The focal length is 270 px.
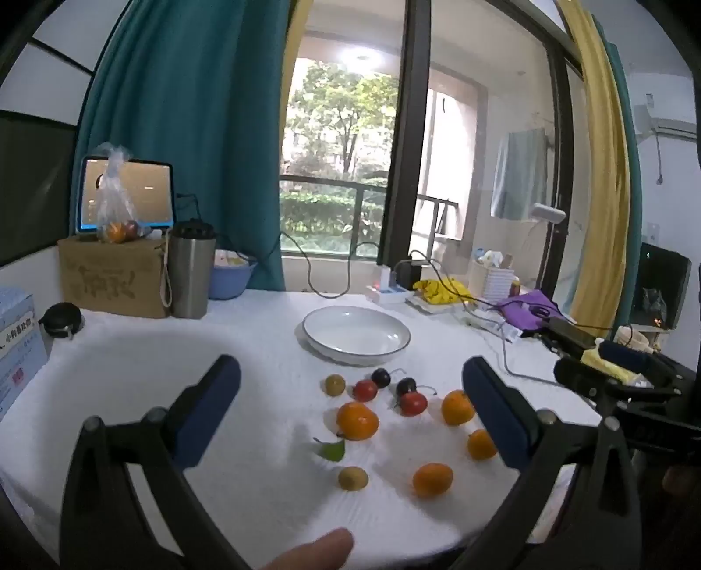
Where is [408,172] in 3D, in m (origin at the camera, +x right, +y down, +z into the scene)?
(0.167, -0.304, 0.688)

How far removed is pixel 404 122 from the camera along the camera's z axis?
25.42 inches

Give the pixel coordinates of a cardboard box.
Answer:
[114, 280]

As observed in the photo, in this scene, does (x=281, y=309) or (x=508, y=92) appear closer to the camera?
(x=281, y=309)

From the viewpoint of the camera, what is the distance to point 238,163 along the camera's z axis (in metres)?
0.518

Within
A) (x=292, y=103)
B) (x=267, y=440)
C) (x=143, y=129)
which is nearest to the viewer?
(x=267, y=440)

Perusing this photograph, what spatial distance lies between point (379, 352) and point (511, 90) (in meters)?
1.185

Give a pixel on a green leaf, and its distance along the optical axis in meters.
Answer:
(332, 450), 0.220 meters

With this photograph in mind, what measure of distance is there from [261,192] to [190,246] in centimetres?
21.5

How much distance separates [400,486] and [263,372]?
0.724 ft

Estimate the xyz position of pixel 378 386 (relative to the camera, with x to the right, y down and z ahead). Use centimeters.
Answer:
(3.9, 13.5, 33.0)

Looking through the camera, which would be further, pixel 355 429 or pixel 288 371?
pixel 288 371

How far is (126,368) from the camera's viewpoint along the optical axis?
0.824 ft

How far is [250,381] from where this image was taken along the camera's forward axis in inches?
12.08

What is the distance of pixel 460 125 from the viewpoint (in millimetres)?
821

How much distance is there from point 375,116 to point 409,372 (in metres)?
0.724

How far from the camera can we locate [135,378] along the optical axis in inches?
9.52

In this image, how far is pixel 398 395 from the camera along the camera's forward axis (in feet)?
1.055

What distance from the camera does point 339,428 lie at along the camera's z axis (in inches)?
9.38
